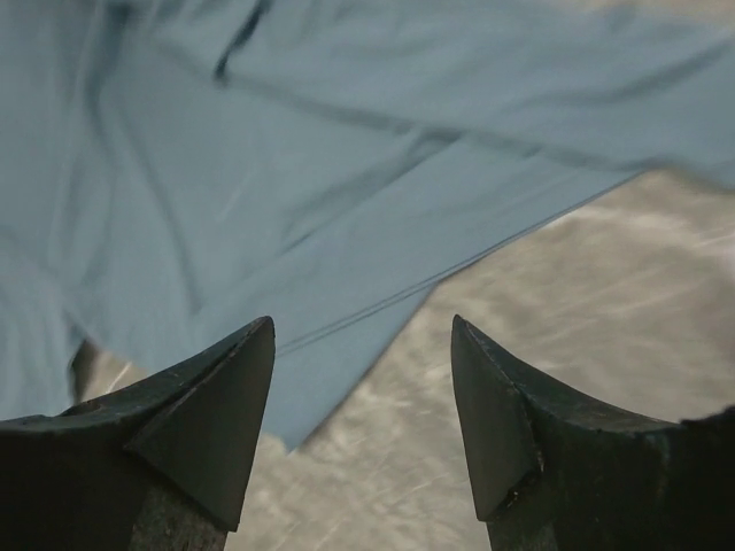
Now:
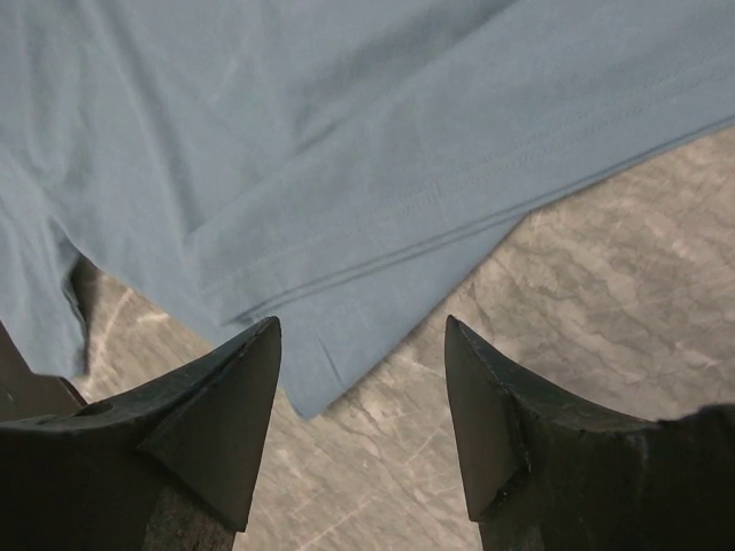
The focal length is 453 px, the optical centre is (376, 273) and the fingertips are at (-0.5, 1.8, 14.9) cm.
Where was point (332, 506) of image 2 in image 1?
[306, 537]
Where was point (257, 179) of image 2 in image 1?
[252, 271]
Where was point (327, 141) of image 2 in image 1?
[306, 243]
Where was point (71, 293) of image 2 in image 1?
[70, 373]
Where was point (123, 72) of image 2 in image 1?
[146, 200]
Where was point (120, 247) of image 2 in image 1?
[125, 329]
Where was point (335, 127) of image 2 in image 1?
[310, 235]
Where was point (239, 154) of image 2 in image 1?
[238, 254]
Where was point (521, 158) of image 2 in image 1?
[434, 247]
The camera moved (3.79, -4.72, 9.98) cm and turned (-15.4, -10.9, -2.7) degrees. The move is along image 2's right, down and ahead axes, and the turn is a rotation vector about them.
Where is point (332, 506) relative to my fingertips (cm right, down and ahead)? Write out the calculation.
Same point in image 1: (306, 537)
Lens distortion: small
Corrected for the turn = (306, 537) rotated by (15.4, 10.9, 2.7) degrees = (388, 390)
Disparity in y = 390 − 506 = -116 px
Pixels from centre = 390 − 273 = 117 px
Depth = (focal length × move down − pixels from centre × move ahead) / disparity = (453 × (-4.72) − 117 × 9.98) / (-116) = (-2138.16 − 1167.66) / (-116) = -3305.82 / (-116) = 28.5 cm
Right of the camera = (x − centre x) × depth / focal length = (332 − 376) × 28.5 / 453 = -2.8 cm
Down from the camera = (y − centre y) × depth / focal length = (506 − 273) × 28.5 / 453 = 14.7 cm
From the fingertips = (right, down, depth) − fingertips = (-2.8, 14.7, 28.5) − (-0.5, 1.8, 14.9) = (-2.3, 12.9, 13.6) cm
Would closing now pinch that exact spot? no
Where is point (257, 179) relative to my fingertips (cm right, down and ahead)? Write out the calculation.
Same point in image 1: (252, 271)
Lens distortion: small
Corrected for the turn = (252, 271) rotated by (15.4, 10.9, 2.7) degrees = (342, 144)
Disparity in x = 342 − 257 = 85 px
Pixels from centre = 342 − 376 = -34 px
Depth = (focal length × move right − pixels from centre × move ahead) / disparity = (453 × 3.79 − (-34) × 9.98) / 85 = (1716.87 − (-339.32)) / 85 = 2056.19 / 85 = 24.2 cm
Right of the camera = (x − centre x) × depth / focal length = (257 − 376) × 24.2 / 453 = -6.4 cm
Down from the camera = (y − centre y) × depth / focal length = (179 − 273) × 24.2 / 453 = -5.0 cm
From the fingertips = (right, down, depth) − fingertips = (-6.4, -5.0, 24.2) − (-0.5, 1.8, 14.9) = (-5.9, -6.8, 9.3) cm
Would closing now pinch that exact spot? no
